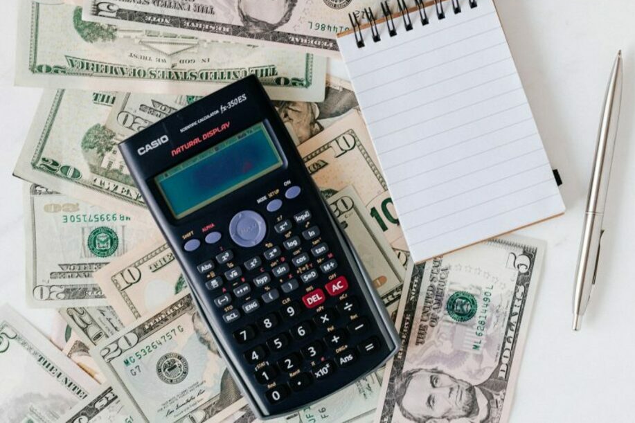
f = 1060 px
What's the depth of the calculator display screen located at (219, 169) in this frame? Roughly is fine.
52 centimetres.
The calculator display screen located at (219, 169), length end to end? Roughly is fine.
6 centimetres.
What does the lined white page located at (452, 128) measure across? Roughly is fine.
8 centimetres.
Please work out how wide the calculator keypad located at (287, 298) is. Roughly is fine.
7 centimetres.
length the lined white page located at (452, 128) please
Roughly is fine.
12 centimetres.
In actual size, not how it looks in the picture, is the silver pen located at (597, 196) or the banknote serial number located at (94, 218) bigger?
The silver pen.
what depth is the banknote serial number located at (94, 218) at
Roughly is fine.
55 centimetres.
